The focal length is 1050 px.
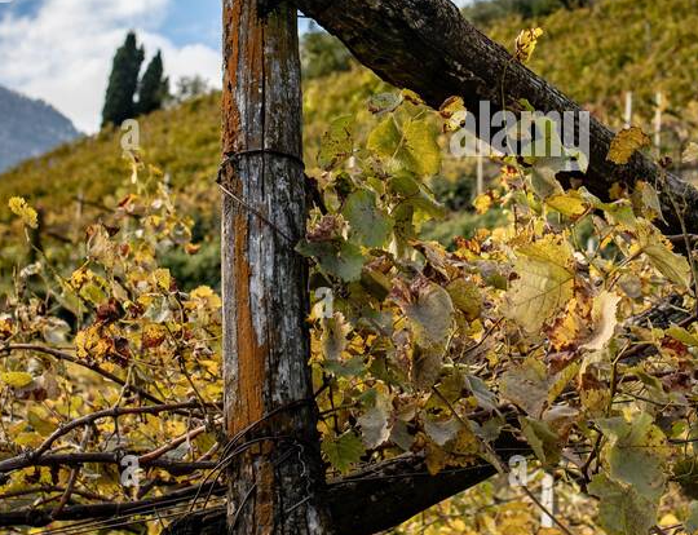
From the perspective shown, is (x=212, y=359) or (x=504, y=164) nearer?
(x=504, y=164)

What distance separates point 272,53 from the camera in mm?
1698

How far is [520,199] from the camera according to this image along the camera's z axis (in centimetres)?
208

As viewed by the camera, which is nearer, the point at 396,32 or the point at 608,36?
the point at 396,32

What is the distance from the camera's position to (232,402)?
5.54ft

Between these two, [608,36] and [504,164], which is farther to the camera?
[608,36]

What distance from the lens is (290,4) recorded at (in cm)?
168

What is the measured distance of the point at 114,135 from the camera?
2693cm

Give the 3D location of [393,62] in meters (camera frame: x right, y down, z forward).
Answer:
(0.07, -0.34, 1.73)

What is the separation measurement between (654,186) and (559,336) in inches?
26.1

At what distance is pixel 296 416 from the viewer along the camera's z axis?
5.47 feet

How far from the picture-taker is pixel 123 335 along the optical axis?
2363 millimetres

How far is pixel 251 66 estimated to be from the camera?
5.60ft

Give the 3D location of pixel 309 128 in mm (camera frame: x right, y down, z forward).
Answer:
(-636, -2338, 17751)

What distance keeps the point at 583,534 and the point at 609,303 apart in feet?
9.83

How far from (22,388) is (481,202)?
3.17 ft

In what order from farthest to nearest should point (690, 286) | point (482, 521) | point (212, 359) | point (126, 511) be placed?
1. point (482, 521)
2. point (212, 359)
3. point (126, 511)
4. point (690, 286)

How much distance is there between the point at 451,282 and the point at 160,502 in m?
0.72

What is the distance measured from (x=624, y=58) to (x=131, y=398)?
56.5ft

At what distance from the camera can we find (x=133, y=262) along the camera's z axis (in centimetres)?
248

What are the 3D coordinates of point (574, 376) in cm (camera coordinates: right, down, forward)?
(32, 15, 145)

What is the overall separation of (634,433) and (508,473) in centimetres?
24

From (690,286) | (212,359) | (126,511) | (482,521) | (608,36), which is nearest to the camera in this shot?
(690,286)
